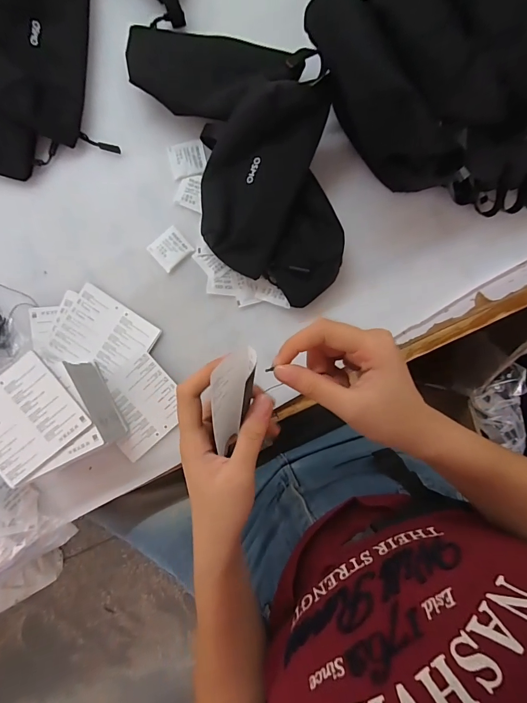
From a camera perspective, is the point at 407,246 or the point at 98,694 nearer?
the point at 407,246

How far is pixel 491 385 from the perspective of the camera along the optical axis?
0.57m

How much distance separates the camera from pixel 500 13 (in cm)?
29.3

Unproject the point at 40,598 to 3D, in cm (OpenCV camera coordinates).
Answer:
(-71.4, 79.1, 112.4)

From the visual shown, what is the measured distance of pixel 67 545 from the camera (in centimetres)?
113.7

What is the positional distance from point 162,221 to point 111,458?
28.0 cm

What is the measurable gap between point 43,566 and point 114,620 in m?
0.30

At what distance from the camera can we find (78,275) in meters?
0.42

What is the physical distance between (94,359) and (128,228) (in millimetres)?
156

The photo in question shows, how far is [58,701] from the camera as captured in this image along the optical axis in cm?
116.1

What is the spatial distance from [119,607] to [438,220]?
1376 mm

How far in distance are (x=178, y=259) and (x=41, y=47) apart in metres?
0.27

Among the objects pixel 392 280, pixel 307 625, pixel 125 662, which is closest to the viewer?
pixel 307 625

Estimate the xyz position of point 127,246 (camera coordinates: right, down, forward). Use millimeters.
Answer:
(-156, -119, 423)

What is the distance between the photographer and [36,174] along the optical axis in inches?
16.91

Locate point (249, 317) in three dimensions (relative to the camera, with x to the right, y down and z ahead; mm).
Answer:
(-15, -39, 424)

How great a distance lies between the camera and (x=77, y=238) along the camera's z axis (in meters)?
0.42

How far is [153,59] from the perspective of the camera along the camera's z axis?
0.42 metres

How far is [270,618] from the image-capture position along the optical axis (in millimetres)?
339

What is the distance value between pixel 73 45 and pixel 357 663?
64.1cm

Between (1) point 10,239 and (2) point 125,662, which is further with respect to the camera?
(2) point 125,662

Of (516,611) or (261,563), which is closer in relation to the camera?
(516,611)

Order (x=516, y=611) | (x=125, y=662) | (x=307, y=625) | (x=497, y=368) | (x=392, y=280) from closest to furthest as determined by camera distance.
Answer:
(x=516, y=611) < (x=307, y=625) < (x=392, y=280) < (x=497, y=368) < (x=125, y=662)
